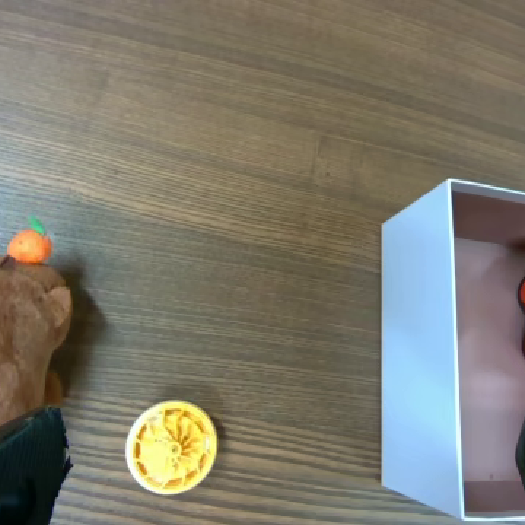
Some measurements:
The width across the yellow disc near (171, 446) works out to 0.051 meters.
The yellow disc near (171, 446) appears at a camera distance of 0.270 meters.
